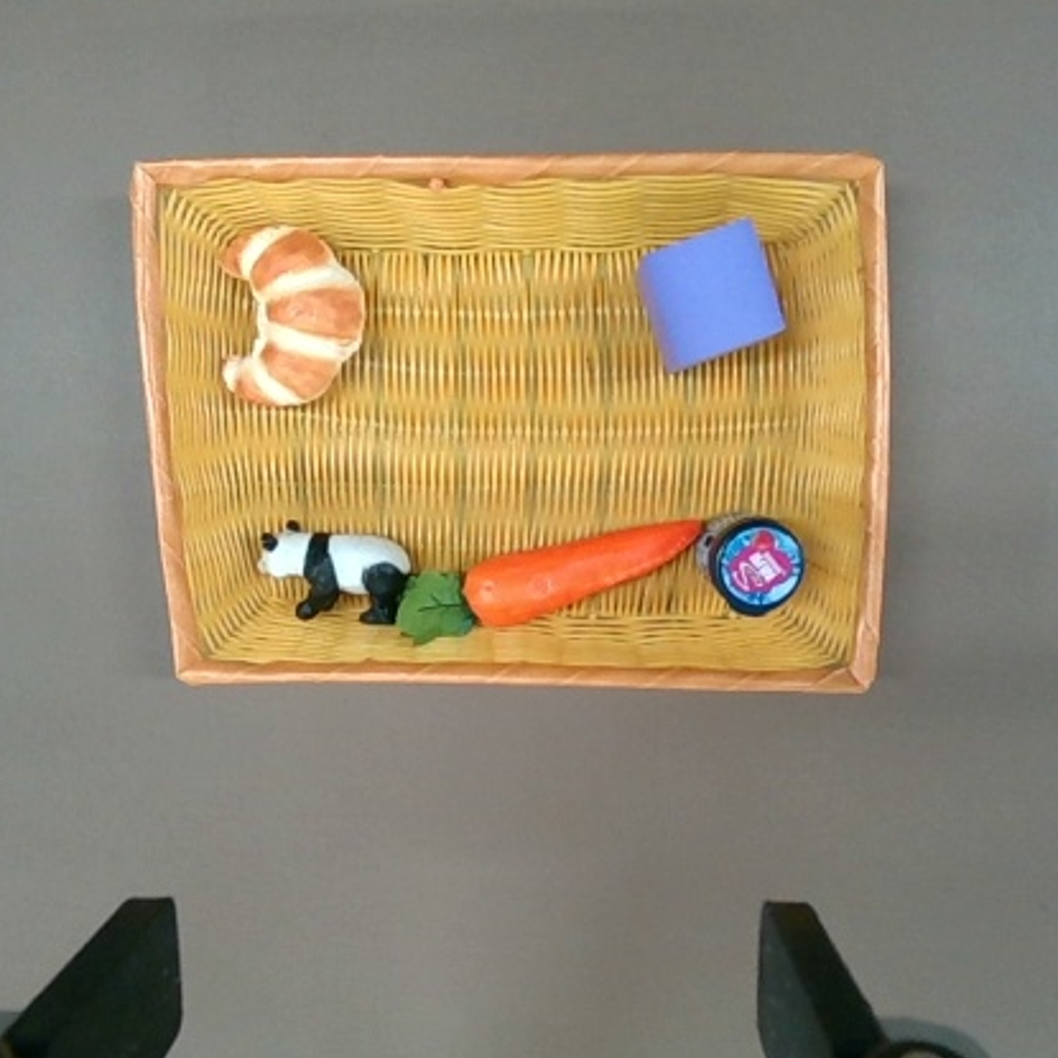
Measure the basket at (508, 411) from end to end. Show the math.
Physical span: about 39.8 cm
Edge pixels: (149, 421), (885, 421)
Span in the image = 885 - 149 = 736 px
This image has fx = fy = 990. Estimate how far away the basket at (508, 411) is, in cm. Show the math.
Distance = focal length * physical span / span in the image = 990 * 39.8 / 736 = 53.5 cm
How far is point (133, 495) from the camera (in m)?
0.61
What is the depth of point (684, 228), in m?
0.55
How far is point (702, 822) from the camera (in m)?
0.62
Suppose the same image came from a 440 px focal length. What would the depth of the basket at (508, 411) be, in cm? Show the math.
Distance = focal length * physical span / span in the image = 440 * 39.8 / 736 = 23.8 cm
